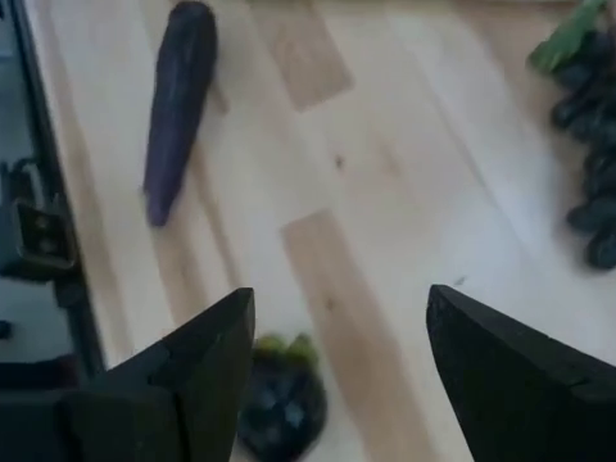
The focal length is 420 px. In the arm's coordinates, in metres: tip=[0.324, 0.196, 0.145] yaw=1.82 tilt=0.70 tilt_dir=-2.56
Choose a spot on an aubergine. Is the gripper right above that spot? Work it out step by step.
Aubergine: at (186, 59)
Going straight down, the gripper lands at: (389, 334)
Gap right in the image ≈ -0.126 m
Gap up in the image ≈ 0.184 m
Image right, in the arm's axes = (cos(yaw), sin(yaw)) = (cos(1.82), sin(1.82)) = (-0.247, 0.969)
Image up, in the arm's axes = (-sin(yaw), cos(yaw)) = (-0.969, -0.247)
Move = gap right · image right + gap up · image up = -0.126 · (-0.247, 0.969) + 0.184 · (-0.969, -0.247) = (-0.147, -0.168) m
Target = tip + move = (0.324, 0.196) + (-0.147, -0.168) = (0.177, 0.028) m
Length of the move = √((-0.147)² + (-0.168)²) = 0.223 m
Lined up (within 0.02 m)? 0.223 ≥ 0.02, so no
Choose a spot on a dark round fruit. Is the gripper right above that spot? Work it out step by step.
Dark round fruit: at (605, 248)
Going straight down, the gripper lands at: (389, 334)
Gap right in the image ≈ 0.117 m
Gap up in the image ≈ 0.042 m
Image right, in the arm's axes = (cos(yaw), sin(yaw)) = (cos(1.82), sin(1.82)) = (-0.247, 0.969)
Image up, in the arm's axes = (-sin(yaw), cos(yaw)) = (-0.969, -0.247)
Move = gap right · image right + gap up · image up = 0.117 · (-0.247, 0.969) + 0.042 · (-0.969, -0.247) = (-0.070, 0.103) m
Target = tip + move = (0.324, 0.196) + (-0.070, 0.103) = (0.254, 0.299) m
Length of the move = √((-0.070)² + 0.103²) = 0.125 m
Lined up (within 0.02 m)? 0.125 ≥ 0.02, so no
